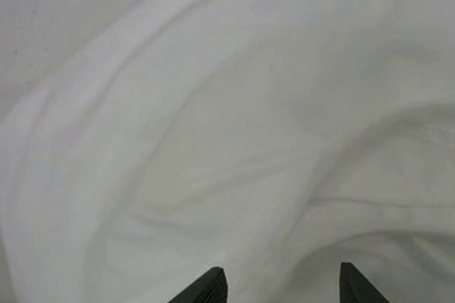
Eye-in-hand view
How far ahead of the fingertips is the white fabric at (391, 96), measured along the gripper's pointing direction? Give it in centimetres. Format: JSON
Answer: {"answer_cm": 6.7}
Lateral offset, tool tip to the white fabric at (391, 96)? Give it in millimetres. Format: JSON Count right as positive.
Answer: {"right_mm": 40}
